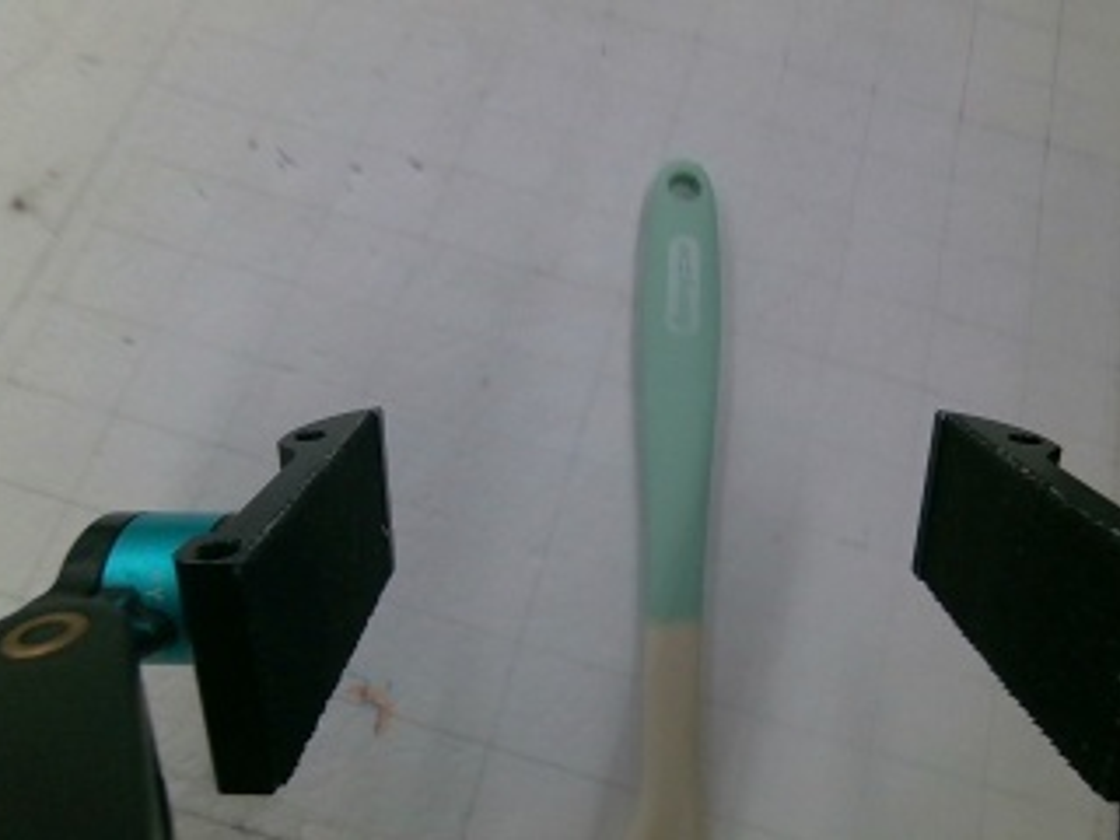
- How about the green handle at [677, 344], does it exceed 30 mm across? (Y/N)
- N
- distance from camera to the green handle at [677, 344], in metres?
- around 0.168 m
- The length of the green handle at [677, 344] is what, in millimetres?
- around 105 mm
